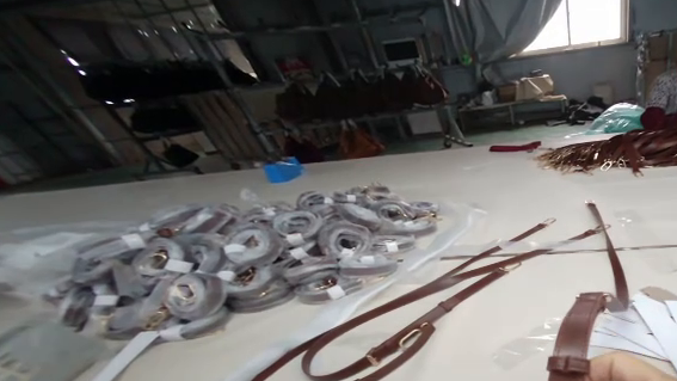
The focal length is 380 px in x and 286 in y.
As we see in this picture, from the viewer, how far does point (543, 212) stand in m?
0.862

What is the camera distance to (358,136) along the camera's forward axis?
4287 mm

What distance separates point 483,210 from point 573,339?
0.823 metres

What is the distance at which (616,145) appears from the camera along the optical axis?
110.9 cm

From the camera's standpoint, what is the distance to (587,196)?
0.896m

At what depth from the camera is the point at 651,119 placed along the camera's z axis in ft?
4.790

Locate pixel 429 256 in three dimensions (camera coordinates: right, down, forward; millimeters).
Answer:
(163, 168, 777)

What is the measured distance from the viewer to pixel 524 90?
17.717 ft

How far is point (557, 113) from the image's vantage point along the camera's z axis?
18.200ft

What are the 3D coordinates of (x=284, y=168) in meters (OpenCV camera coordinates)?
(-0.220, -0.122, 2.155)

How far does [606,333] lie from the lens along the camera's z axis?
1.236 ft

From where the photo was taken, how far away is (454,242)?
81.6 cm

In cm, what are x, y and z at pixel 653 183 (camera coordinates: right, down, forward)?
(81.2, -6.7, 86.6)
